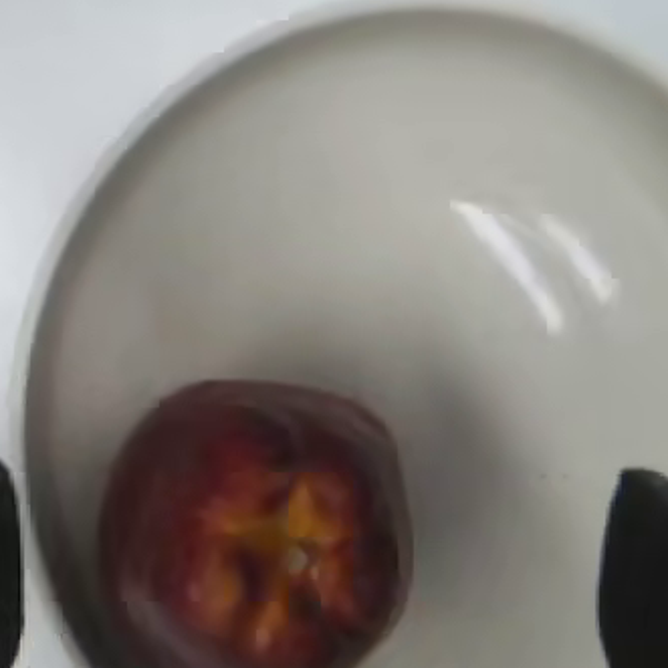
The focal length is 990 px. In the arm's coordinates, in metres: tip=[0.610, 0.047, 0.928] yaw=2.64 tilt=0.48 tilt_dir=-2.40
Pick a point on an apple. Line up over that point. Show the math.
Apple: pixel (255, 517)
Going straight down, the gripper lands at: (239, 473)
Gap right in the picture ≈ 0.003 m
Gap up in the picture ≈ -0.009 m
Picture right, in the arm's axes = (cos(yaw), sin(yaw)) = (cos(2.64), sin(2.64)) = (-0.877, 0.481)
Picture up, in the arm's axes = (-sin(yaw), cos(yaw)) = (-0.481, -0.877)
Move = gap right × picture right + gap up × picture up = 0.003 × (-0.877, 0.481) + (-0.009) × (-0.481, -0.877) = (0.002, 0.009) m
Goal = tip + move = (0.610, 0.047) + (0.002, 0.009) = (0.612, 0.056) m
Distance to move = √(0.002² + 0.009²) = 0.009 m
Lined up to begin with (within 0.02 m)? 0.009 < 0.02, so yes
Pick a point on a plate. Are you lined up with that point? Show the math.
Plate: pixel (442, 214)
Going straight down, the gripper lands at: (239, 473)
Gap right in the picture ≈ 0.063 m
Gap up in the picture ≈ 0.062 m
Picture right, in the arm's axes = (cos(yaw), sin(yaw)) = (cos(2.64), sin(2.64)) = (-0.877, 0.481)
Picture up, in the arm's axes = (-sin(yaw), cos(yaw)) = (-0.481, -0.877)
Move = gap right × picture right + gap up × picture up = 0.063 × (-0.877, 0.481) + 0.062 × (-0.481, -0.877) = (-0.085, -0.024) m
Goal = tip + move = (0.610, 0.047) + (-0.085, -0.024) = (0.525, 0.023) m
Distance to move = √((-0.085)² + (-0.024)²) = 0.088 m
Lined up (within 0.02 m)? 0.088 ≥ 0.02, so no
